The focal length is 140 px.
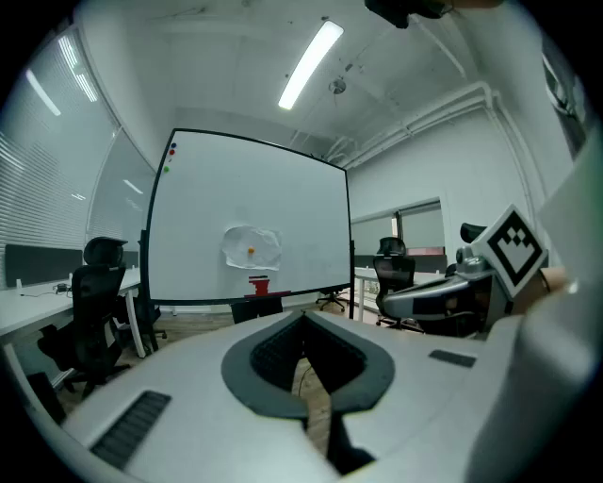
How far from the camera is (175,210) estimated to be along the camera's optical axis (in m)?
0.52

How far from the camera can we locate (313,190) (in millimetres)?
895

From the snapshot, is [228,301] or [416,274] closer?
[228,301]

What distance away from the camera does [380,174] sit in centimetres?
241.4

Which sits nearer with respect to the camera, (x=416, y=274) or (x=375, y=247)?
(x=416, y=274)

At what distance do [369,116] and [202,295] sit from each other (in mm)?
3455

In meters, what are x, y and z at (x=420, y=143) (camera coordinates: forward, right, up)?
(1.619, 1.911, 1.571)

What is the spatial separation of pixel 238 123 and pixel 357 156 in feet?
8.26

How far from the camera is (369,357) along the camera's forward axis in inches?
1.83

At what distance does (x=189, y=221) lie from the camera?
55.5 centimetres

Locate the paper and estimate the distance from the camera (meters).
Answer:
(250,248), 0.680 meters

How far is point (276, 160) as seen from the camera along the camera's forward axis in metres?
0.79

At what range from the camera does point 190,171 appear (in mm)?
560

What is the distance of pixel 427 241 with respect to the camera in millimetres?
1782

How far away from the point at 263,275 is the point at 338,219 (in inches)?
24.78

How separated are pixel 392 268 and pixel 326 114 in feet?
9.39

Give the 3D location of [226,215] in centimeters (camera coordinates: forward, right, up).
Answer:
(63.8, -36.5, 12.5)

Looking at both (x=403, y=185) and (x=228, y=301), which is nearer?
(x=228, y=301)
